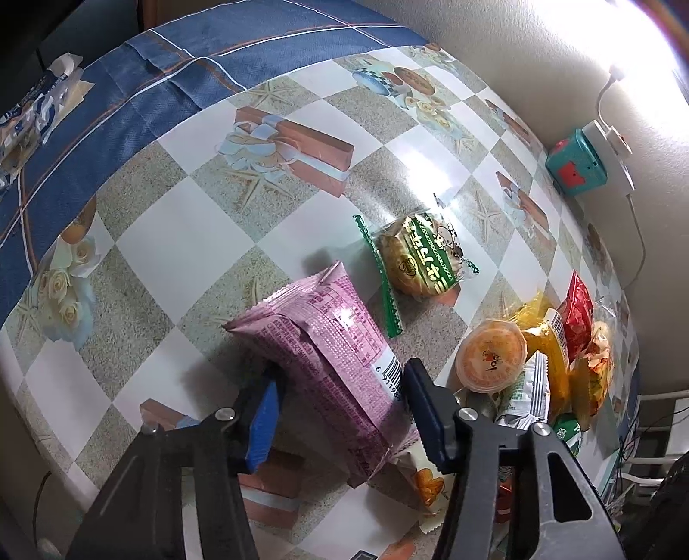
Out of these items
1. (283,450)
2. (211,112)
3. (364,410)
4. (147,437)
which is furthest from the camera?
(211,112)

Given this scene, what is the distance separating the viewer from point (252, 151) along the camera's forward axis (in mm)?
146

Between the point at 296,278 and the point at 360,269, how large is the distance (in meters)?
0.037

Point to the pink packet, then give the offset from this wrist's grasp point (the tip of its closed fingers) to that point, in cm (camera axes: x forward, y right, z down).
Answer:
(332,365), offset (-3.3, -0.4, -0.8)

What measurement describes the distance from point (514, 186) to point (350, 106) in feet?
0.626

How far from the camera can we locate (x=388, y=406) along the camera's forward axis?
105mm

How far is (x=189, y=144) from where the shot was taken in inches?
5.26

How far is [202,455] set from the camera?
0.055 metres

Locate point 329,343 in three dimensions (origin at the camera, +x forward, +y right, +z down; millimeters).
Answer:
(100, -5, 18)

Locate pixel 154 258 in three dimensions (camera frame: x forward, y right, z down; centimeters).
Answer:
(11.8, -10.4, -2.1)

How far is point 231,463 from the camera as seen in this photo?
58 mm

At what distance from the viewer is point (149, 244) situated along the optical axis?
0.118 m

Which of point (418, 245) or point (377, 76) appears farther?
point (377, 76)

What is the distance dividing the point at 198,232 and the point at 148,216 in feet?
0.123

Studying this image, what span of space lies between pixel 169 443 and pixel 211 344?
6.4 centimetres

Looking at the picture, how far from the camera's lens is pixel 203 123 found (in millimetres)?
139

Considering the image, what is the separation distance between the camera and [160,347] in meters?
0.111

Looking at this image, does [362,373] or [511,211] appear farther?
[511,211]
